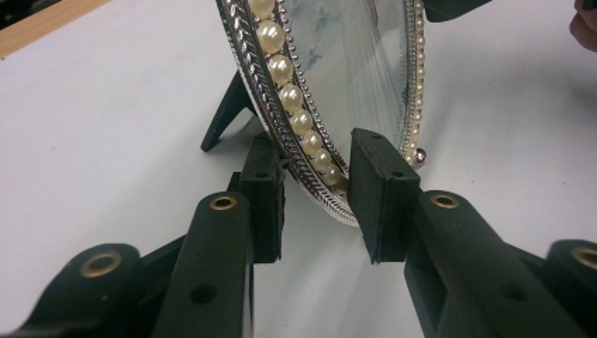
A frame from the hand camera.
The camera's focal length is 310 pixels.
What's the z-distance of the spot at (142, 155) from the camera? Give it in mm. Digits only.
190

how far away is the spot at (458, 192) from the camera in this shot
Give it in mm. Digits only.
173

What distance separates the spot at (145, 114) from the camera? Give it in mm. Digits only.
214

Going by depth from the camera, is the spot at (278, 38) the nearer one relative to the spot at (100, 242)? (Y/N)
Y.

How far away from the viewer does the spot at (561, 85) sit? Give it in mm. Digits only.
229

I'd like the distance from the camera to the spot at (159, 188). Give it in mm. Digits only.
175

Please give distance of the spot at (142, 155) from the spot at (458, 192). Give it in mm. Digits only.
191

